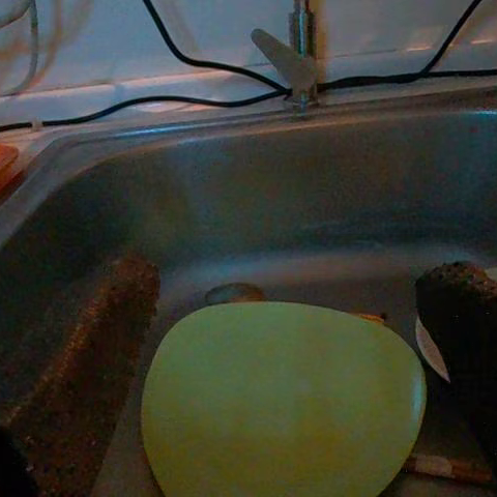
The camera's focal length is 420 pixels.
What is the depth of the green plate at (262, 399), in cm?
32.7
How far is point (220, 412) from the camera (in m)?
0.315
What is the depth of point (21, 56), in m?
0.430
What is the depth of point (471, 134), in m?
0.391
